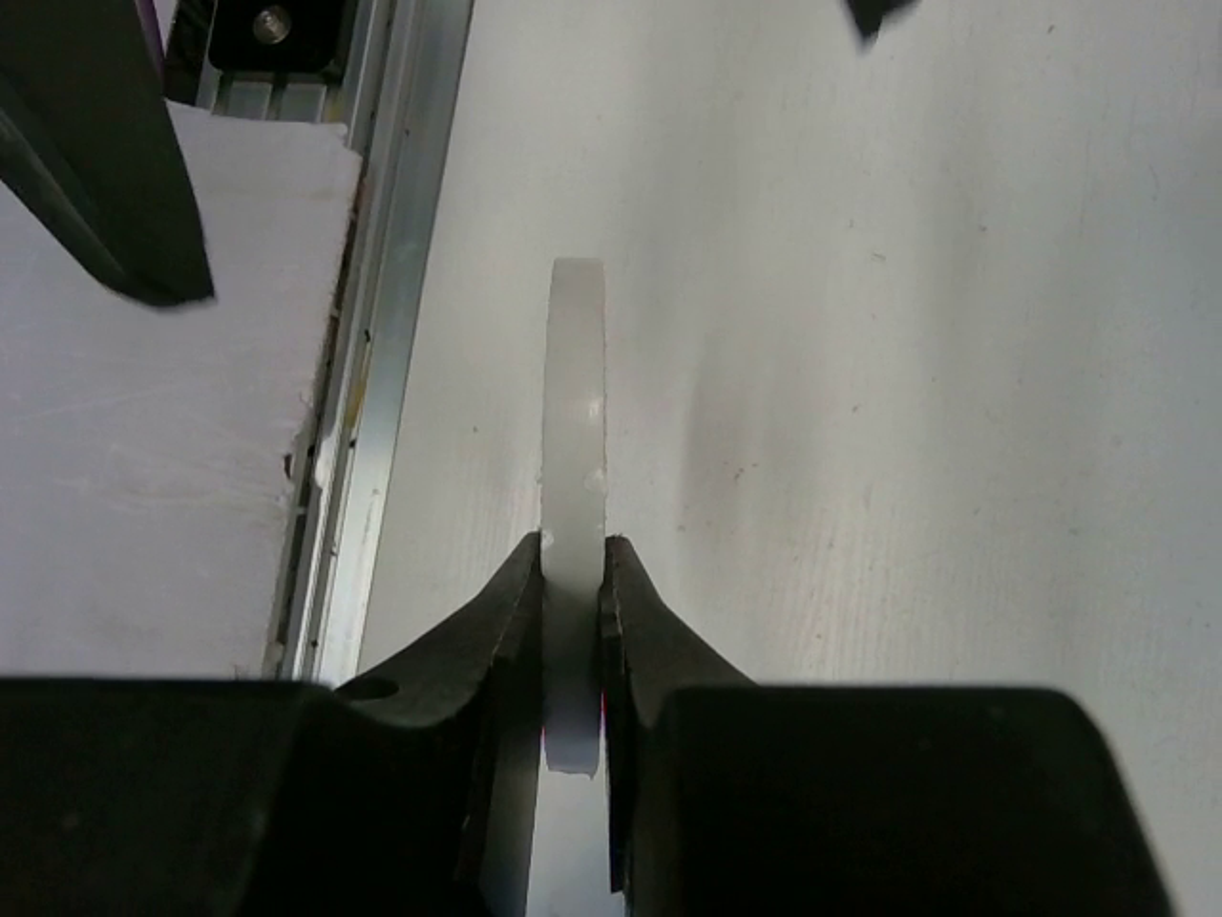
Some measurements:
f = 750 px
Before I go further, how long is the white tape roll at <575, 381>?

Approximately 0.084 m

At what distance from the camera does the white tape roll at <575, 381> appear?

Approximately 0.115 m

